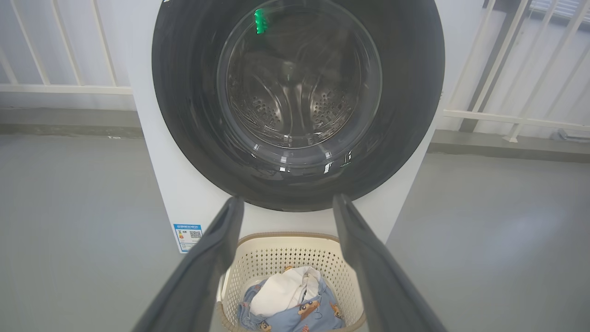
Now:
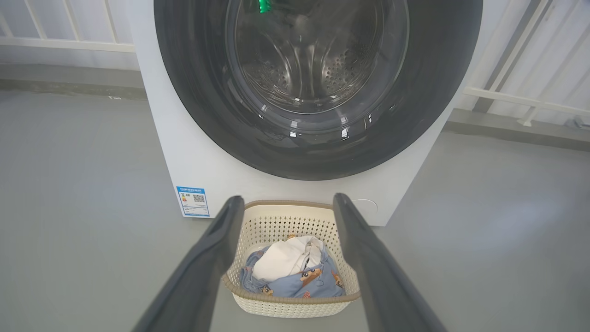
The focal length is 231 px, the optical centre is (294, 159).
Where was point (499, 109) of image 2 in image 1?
[484, 128]
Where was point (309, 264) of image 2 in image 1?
[306, 297]
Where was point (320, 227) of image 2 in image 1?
[316, 256]
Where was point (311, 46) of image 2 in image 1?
[299, 85]
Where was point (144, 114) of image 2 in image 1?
[142, 151]
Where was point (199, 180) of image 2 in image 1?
[195, 216]
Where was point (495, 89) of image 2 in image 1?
[477, 110]
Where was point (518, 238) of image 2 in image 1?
[516, 255]
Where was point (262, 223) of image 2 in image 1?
[259, 256]
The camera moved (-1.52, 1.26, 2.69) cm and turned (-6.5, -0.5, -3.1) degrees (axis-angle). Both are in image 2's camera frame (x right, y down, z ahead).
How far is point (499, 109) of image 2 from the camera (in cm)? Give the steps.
In image 1: (484, 128)
Lens distortion: too large to triangulate
Depth ≈ 134.6 cm
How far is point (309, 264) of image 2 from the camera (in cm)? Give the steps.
In image 1: (306, 297)
Lens distortion: small
Without the rotation = (306, 297) rotated by (6.5, 0.5, 3.1) degrees = (301, 264)
Disparity in x = 301 - 309 = -8 px, too small to triangulate
Depth ≈ 48.2 cm
